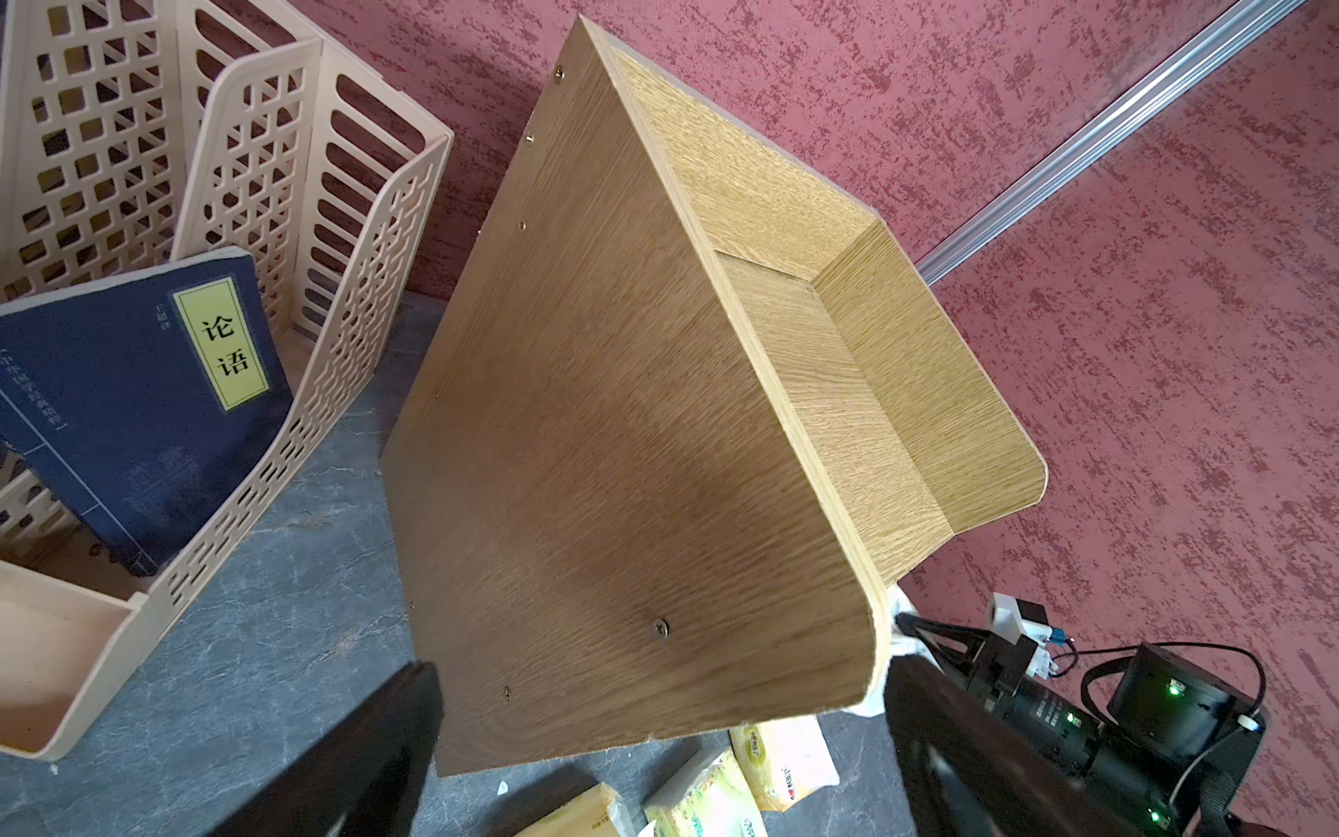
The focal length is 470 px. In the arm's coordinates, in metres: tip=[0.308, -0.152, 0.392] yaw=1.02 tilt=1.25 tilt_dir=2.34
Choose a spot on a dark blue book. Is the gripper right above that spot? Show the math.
Dark blue book: at (131, 420)
Where the gripper would land: (341, 793)
Gap right in the image ≈ -0.190 m
Gap up in the image ≈ 0.157 m
Image right, in the arm's axes = (cos(yaw), sin(yaw)) = (cos(1.02), sin(1.02)) = (0.523, 0.852)
Image up, in the arm's axes = (-sin(yaw), cos(yaw)) = (-0.852, 0.523)
Move = gap right × image right + gap up × image up = -0.190 × (0.523, 0.852) + 0.157 × (-0.852, 0.523) = (-0.233, -0.080) m
Target = tip + move = (0.308, -0.152) + (-0.233, -0.080) = (0.075, -0.232) m
Distance to move = √((-0.233)² + (-0.080)²) = 0.246 m
Lined up (within 0.02 m)? 0.246 ≥ 0.02, so no
